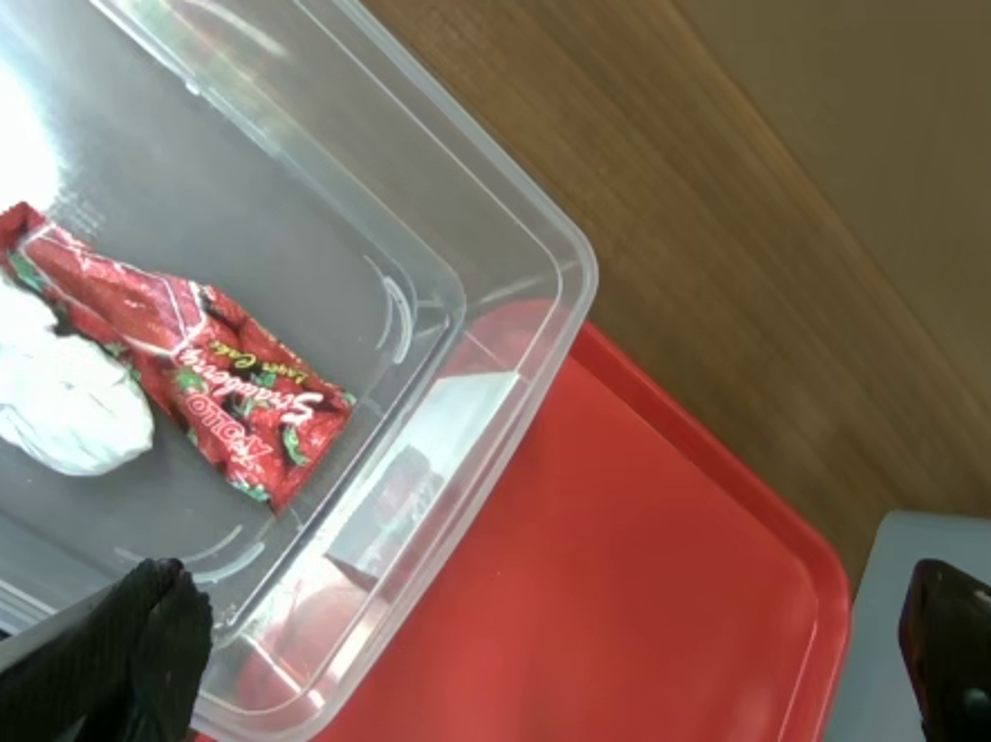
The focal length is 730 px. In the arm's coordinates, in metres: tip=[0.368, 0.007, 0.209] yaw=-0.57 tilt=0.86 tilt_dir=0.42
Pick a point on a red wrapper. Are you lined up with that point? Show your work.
Red wrapper: pixel (256, 409)
Where the gripper would land if it went straight down: (239, 537)
Error right in the image ≈ -0.001 m
Error up in the image ≈ 0.048 m
Image right, in the arm's axes = (cos(yaw), sin(yaw)) = (cos(-0.57), sin(-0.57)) = (0.842, -0.540)
Image up, in the arm's axes = (-sin(yaw), cos(yaw)) = (0.540, 0.842)
Move = error right × image right + error up × image up = -0.001 × (0.842, -0.540) + 0.048 × (0.540, 0.842) = (0.025, 0.041) m
Target = tip + move = (0.368, 0.007) + (0.025, 0.041) = (0.393, 0.048) m
Distance to move = √(0.025² + 0.041²) = 0.048 m
Lined up (within 0.02 m)? 0.048 ≥ 0.02, so no
